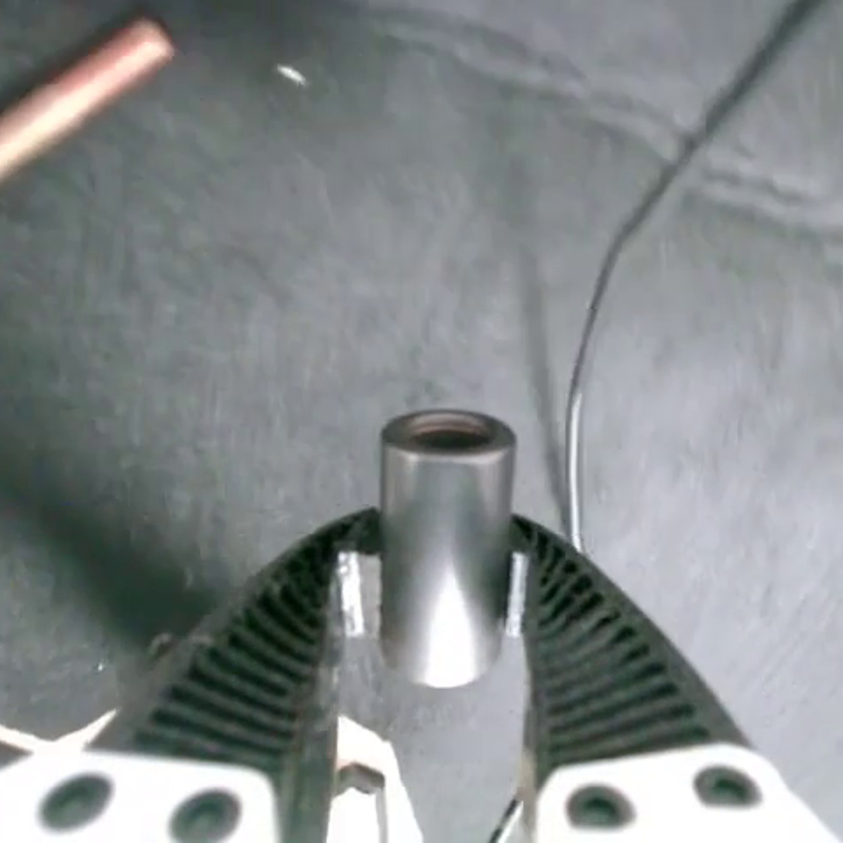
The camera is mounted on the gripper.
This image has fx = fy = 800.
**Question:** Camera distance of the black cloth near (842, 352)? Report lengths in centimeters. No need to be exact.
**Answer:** 24

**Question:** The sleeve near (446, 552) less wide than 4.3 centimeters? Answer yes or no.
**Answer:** yes

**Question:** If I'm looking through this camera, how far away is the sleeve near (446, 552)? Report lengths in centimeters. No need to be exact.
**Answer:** 11

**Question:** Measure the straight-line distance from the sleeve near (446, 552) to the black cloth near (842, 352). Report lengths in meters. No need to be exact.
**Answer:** 0.18

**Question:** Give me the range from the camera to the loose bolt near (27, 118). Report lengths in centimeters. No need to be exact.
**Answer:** 21

